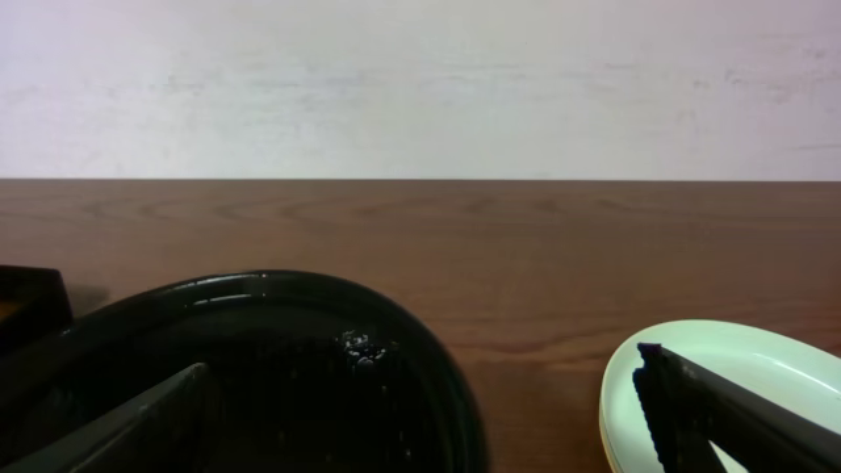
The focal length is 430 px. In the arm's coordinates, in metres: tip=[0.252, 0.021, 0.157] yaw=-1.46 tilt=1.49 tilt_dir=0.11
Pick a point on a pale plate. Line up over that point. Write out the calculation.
Pale plate: at (778, 367)
Going straight down, the gripper lands: below the picture
Gap right in the picture ~ 0.235 m
Gap up in the picture ~ 0.138 m
Picture right, in the arm's axes = (cos(yaw), sin(yaw)) = (cos(-1.46), sin(-1.46)) = (0.111, -0.994)
Picture up, in the arm's axes = (-sin(yaw), cos(yaw)) = (0.994, 0.111)
Move = gap right * picture right + gap up * picture up = 0.235 * (0.111, -0.994) + 0.138 * (0.994, 0.111) = (0.163, -0.218) m
Goal = tip + move = (0.252, 0.021) + (0.163, -0.218) = (0.415, -0.197) m
Length of the move = sqrt(0.163**2 + (-0.218)**2) = 0.272 m
Already lined up (within 0.02 m)? 0.272 >= 0.02, so no
